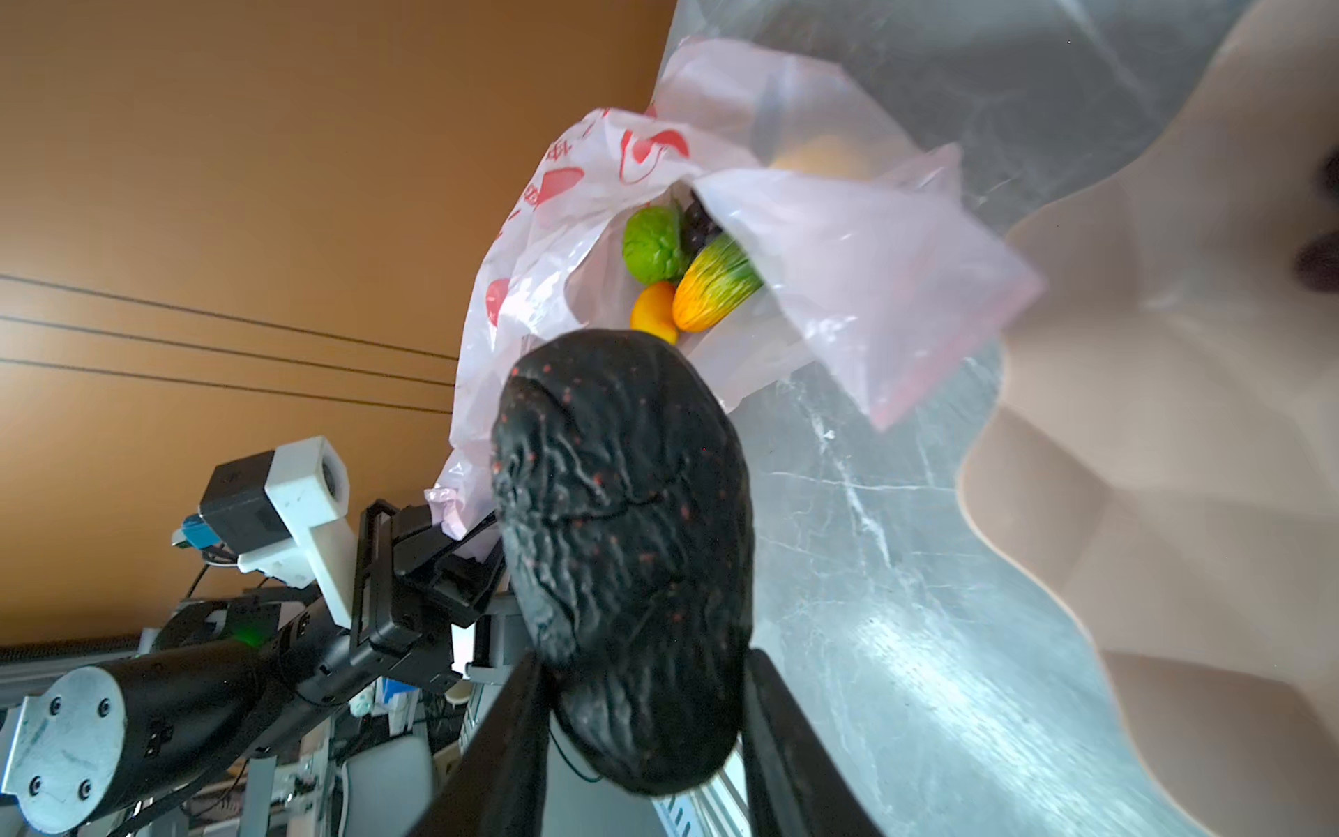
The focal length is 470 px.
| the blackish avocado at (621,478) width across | 0.046 m |
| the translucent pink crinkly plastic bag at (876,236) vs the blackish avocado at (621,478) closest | The blackish avocado |
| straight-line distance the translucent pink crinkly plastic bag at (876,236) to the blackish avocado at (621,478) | 0.116 m |
